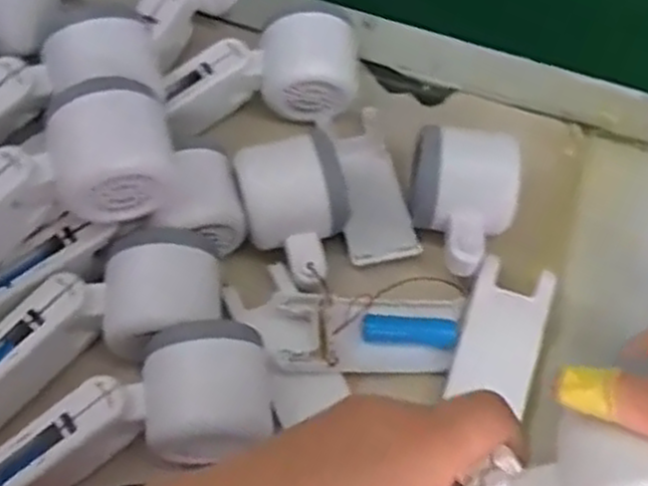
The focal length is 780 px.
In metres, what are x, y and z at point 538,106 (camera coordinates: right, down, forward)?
(0.134, -0.087, 0.490)

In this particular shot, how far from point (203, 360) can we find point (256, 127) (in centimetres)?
18.2

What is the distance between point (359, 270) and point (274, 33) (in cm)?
14.6

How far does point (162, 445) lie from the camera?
349 millimetres

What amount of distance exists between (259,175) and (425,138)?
9.5cm

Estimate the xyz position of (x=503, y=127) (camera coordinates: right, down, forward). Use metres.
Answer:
(0.110, -0.072, 0.481)

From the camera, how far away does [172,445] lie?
349 millimetres

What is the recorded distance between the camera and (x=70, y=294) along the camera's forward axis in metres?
0.380

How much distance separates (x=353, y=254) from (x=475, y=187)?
0.249ft

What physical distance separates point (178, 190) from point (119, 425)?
0.113 meters

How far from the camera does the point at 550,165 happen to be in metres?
0.467

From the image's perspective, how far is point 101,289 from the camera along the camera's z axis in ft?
1.270

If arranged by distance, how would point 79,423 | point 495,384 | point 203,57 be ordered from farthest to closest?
point 203,57 → point 495,384 → point 79,423

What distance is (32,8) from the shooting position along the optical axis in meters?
0.401

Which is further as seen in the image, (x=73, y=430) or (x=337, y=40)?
(x=337, y=40)

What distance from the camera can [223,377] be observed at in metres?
0.351

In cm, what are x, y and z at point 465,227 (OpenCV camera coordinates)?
(7.4, -0.9, 41.2)

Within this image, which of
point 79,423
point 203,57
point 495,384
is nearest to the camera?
point 79,423

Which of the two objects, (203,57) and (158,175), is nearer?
(158,175)

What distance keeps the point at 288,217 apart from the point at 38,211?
127 millimetres

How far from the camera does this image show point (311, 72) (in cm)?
44.7

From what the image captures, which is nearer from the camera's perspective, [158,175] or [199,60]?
[158,175]

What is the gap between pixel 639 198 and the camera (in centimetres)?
45.5
